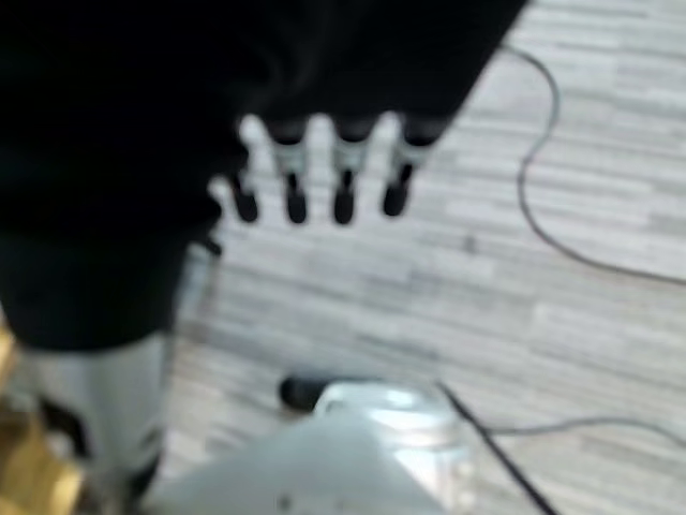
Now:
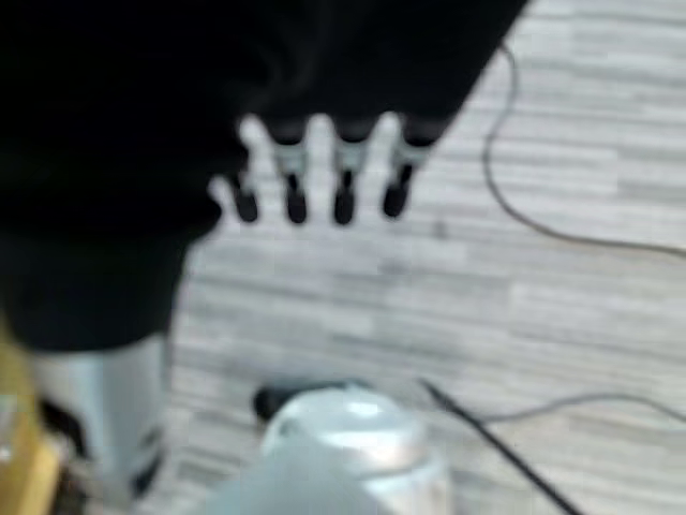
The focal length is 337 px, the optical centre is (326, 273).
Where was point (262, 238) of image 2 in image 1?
[299, 238]
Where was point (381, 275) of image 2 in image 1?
[409, 282]
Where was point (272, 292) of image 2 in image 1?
[304, 289]
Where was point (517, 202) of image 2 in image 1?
[548, 225]
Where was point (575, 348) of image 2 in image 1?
[593, 370]
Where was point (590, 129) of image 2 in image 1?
[626, 161]
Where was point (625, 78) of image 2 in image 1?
[665, 115]
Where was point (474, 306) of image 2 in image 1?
[497, 321]
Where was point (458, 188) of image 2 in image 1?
[491, 207]
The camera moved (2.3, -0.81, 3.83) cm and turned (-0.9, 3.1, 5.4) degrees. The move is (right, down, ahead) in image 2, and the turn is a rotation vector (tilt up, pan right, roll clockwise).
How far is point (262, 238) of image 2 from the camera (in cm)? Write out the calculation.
In image 1: (299, 238)
Lens distortion: small
Corrected for the turn = (299, 238) rotated by (0.9, -3.1, -5.4) degrees = (277, 236)
Shift in x = 277 - 262 = 15 px
Pixels from centre = 277 - 326 = -49 px
Depth = (focal length * move right - pixels from centre * move ahead) / shift = (337 * 2.3 - (-49) * 3.83) / 15 = (775.1 - (-187.67)) / 15 = 962.77 / 15 = 64.2 cm
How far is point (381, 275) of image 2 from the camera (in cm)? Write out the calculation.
In image 1: (409, 282)
Lens distortion: small
Corrected for the turn = (409, 282) rotated by (0.9, -3.1, -5.4) degrees = (390, 270)
Shift in x = 390 - 381 = 9 px, too small to triangulate
Estimated depth ≈ 58.2 cm
